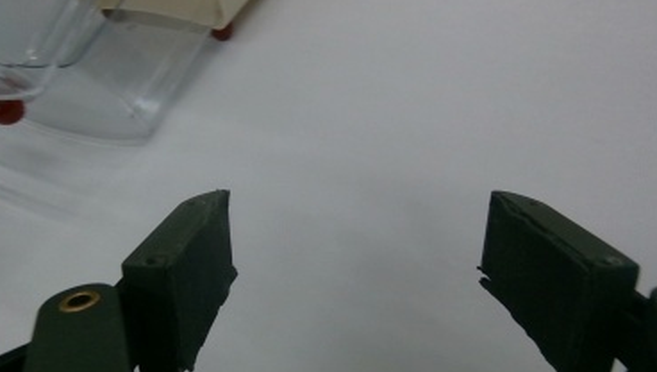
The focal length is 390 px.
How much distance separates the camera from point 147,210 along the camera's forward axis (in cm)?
18.9

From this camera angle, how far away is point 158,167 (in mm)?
205

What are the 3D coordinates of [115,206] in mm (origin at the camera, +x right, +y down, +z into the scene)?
(-106, 10, 191)

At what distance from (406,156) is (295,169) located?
0.06 m

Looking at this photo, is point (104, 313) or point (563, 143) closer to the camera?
point (104, 313)

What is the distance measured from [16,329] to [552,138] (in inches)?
10.18

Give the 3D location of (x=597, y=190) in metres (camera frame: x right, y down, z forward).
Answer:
(0.123, 0.002, 0.177)

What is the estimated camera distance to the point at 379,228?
173mm

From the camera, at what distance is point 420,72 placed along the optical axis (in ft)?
0.77

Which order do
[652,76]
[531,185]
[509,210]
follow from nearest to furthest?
[509,210]
[531,185]
[652,76]

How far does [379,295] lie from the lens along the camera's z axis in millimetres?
155

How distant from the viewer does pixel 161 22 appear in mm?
278

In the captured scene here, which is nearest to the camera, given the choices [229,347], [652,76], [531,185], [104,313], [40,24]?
[104,313]

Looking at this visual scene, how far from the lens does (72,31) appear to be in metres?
0.29

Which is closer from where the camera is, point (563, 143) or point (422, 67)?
point (563, 143)

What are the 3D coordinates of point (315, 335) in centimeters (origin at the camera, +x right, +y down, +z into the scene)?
(-0.5, 5.7, 14.8)

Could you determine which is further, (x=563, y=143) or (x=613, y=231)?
(x=563, y=143)

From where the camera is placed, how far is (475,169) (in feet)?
0.62

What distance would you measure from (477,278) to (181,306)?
123 millimetres

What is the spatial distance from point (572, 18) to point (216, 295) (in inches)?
11.19

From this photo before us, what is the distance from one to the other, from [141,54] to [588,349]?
289mm

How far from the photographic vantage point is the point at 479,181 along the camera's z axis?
184 mm

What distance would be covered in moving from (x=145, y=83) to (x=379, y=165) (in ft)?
0.53
